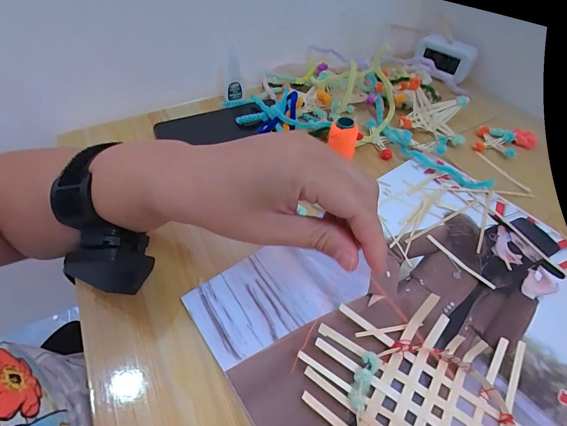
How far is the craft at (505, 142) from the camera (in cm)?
40.0
